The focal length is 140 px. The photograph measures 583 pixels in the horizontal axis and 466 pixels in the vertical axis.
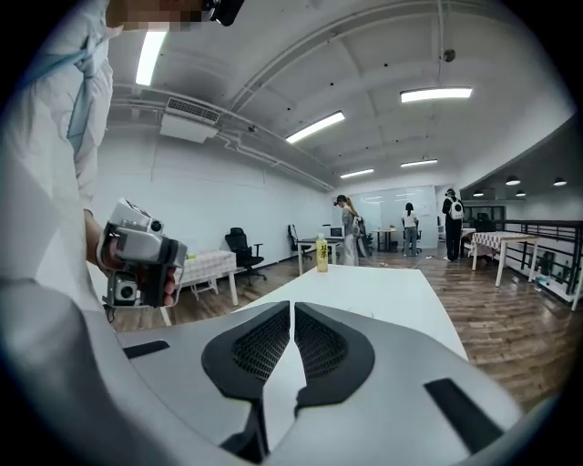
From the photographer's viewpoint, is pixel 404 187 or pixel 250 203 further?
pixel 404 187

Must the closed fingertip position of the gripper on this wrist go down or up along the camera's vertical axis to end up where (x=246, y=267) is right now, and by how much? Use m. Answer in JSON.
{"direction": "down", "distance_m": 0.555}

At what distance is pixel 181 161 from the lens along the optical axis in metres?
1.93

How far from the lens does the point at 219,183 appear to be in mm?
2565

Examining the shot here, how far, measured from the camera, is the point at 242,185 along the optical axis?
9.832ft

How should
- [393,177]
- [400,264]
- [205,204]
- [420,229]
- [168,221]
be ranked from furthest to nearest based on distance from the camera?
[393,177] > [420,229] > [400,264] > [205,204] > [168,221]

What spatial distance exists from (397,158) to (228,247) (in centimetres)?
638.1

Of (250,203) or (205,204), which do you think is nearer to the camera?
(205,204)

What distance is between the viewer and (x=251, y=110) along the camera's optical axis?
2271mm

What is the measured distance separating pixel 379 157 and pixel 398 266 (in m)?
4.12

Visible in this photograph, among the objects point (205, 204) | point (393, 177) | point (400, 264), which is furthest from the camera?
point (393, 177)

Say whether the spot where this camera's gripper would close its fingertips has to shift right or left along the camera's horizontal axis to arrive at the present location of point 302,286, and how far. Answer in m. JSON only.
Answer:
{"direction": "right", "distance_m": 0.050}

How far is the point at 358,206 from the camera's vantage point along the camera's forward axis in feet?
18.16

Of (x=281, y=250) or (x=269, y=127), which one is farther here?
(x=281, y=250)

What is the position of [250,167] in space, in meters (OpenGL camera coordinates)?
(-1.066, 1.673, -3.143)

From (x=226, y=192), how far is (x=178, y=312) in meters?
2.35

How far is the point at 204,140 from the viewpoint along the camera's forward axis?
2216mm

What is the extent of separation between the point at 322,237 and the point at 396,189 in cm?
557.6

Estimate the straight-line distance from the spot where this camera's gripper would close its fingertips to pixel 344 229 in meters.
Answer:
2.48

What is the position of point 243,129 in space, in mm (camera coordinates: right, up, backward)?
(-1049, 2249, -2420)

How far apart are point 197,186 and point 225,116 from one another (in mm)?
1491

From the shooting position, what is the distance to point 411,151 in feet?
11.64

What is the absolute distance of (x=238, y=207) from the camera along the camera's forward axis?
9.562ft

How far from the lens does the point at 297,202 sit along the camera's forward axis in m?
4.63

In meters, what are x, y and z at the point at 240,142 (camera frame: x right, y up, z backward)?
(-1.035, 1.816, -2.299)

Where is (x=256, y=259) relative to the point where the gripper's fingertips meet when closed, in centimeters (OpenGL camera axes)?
(-71.5, -44.0, -254.2)

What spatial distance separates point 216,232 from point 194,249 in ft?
3.13
